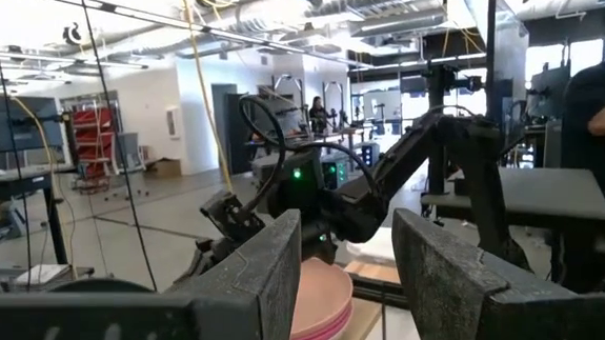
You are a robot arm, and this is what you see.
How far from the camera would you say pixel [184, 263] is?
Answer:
2.74 meters
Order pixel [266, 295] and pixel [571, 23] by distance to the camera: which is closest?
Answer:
pixel [266, 295]
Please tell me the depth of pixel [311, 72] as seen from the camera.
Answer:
5.12 meters
